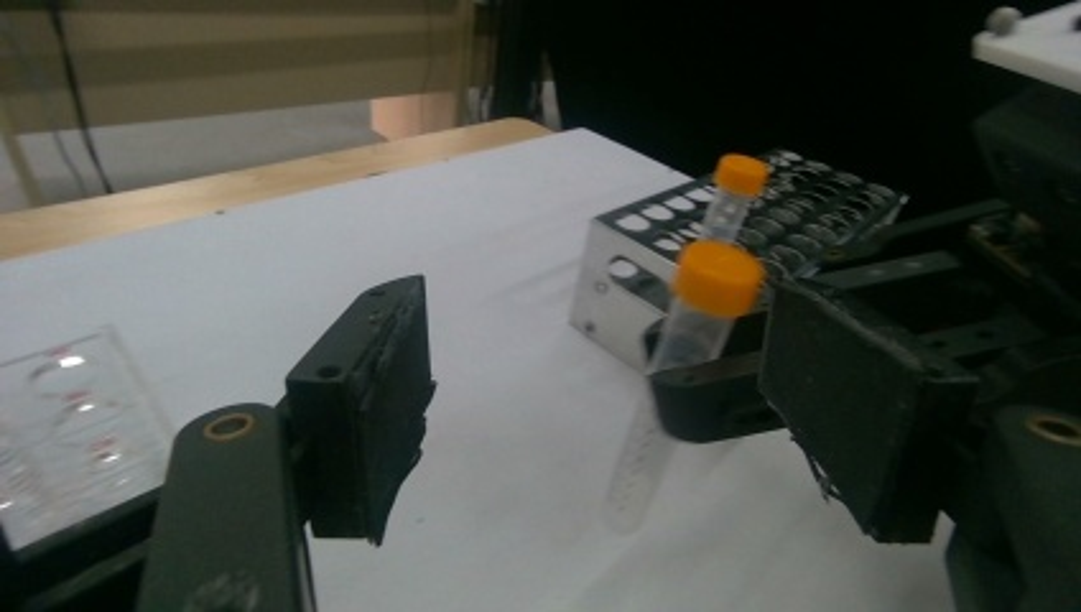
- Hey, how wide's the orange cap seen at (717, 274)?
- 2.0cm
